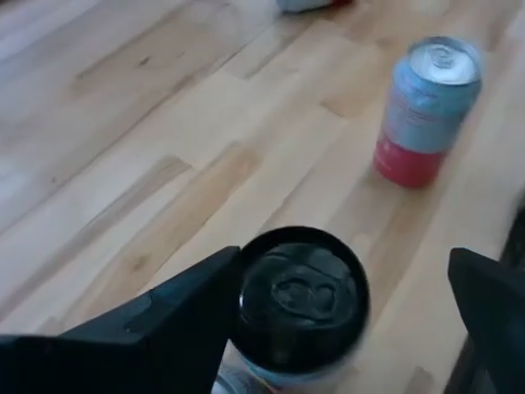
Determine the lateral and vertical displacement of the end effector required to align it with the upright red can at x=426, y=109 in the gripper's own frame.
right 0.069 m / up 0.030 m
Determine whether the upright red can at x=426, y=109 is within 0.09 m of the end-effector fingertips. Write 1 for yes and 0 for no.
0
